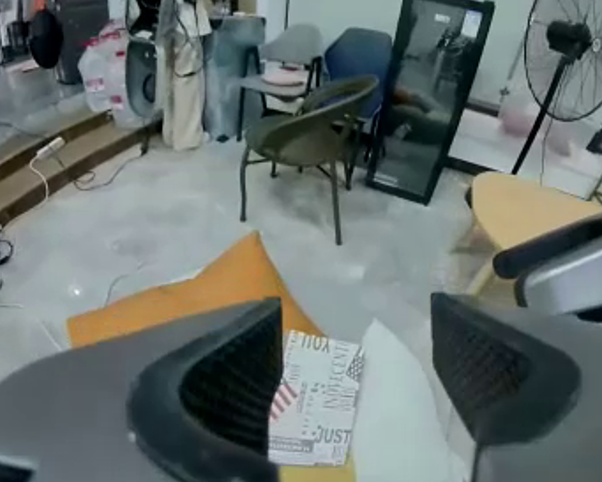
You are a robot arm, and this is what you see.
- What is the depth value of the book at pixel x=313, y=398? Give it in cm.
- ~48.9 cm
- From the camera's point of view, which is nearer: the point at x=106, y=142 or the point at x=315, y=108?
- The point at x=315, y=108
- What's the extra depth of the point at x=180, y=128 beyond the point at x=551, y=119? Give it in cm.
- ~53.4 cm
- Give me the depth of the point at x=240, y=212. Give it in cm.
- ~119.1 cm
- What's the depth of the point at x=412, y=186 in this frame? Give it in cm.
- ~128.5 cm
- How much distance separates the camera from the point at x=401, y=120? Give it in cm.
- ~106.9 cm
